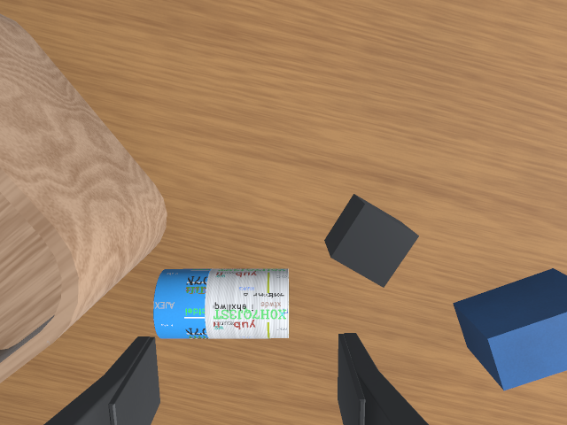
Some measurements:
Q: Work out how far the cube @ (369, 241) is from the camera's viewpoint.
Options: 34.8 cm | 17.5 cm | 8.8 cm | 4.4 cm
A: 17.5 cm
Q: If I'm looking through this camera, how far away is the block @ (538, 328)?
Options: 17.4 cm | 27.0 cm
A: 17.4 cm
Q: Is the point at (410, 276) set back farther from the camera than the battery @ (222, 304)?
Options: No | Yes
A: Yes
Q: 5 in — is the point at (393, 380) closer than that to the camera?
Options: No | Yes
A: No
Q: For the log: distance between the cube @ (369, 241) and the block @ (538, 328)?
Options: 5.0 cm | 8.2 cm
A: 8.2 cm
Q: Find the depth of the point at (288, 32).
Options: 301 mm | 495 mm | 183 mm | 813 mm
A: 183 mm
